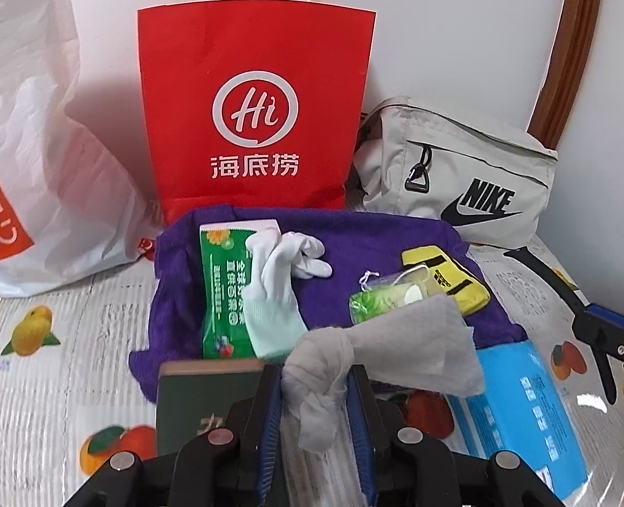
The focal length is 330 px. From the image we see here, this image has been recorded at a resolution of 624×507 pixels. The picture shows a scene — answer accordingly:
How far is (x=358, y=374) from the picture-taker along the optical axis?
106 millimetres

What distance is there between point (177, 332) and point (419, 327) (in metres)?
0.203

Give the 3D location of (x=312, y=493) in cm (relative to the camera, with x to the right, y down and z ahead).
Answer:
(0.0, 17.4, 19.1)

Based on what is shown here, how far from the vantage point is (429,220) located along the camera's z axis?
0.412m

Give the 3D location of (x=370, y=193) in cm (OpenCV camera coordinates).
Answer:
(8.1, -8.5, 45.0)

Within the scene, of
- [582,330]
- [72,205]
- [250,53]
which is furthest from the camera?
[250,53]

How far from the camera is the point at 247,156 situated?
1.100 feet

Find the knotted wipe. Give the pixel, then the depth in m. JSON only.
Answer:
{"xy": [319, 364], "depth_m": 0.112}

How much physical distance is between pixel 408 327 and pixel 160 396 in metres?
0.158

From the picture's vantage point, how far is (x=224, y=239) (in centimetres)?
30.0

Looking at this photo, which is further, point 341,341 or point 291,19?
point 291,19

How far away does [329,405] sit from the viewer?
4.36 inches

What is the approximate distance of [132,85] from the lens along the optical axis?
33.0 centimetres

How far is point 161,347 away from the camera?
0.227 m

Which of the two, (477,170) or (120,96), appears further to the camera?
(477,170)

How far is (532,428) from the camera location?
0.183m

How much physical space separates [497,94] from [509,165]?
8.41 inches

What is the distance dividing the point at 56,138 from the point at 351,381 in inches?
11.24
